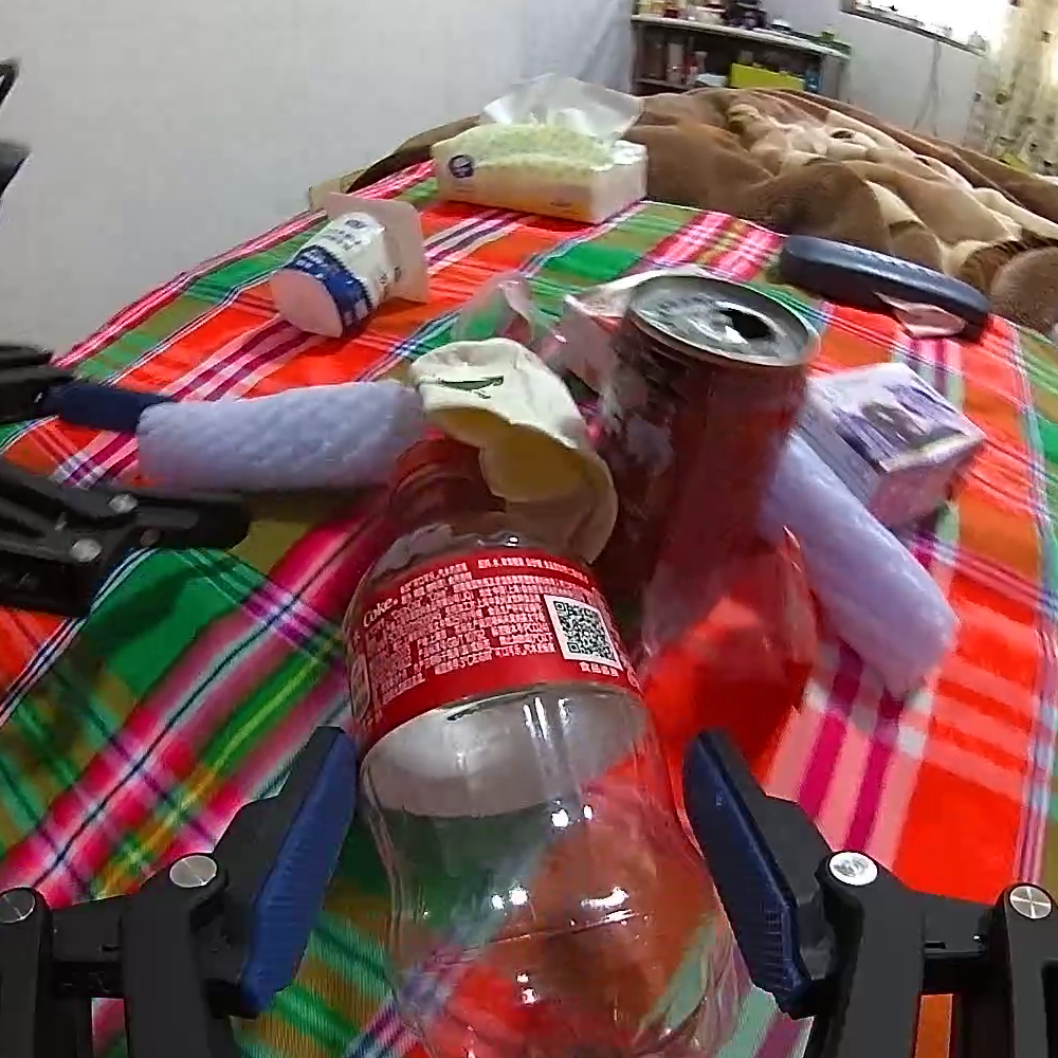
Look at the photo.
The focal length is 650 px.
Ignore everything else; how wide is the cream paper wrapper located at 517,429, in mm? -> The cream paper wrapper located at 517,429: about 31 mm.
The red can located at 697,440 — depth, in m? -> It's about 0.141 m away.
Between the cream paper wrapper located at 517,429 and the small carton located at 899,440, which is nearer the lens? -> It looks like the cream paper wrapper is nearer.
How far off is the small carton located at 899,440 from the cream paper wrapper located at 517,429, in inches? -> It's about 5.3 in.
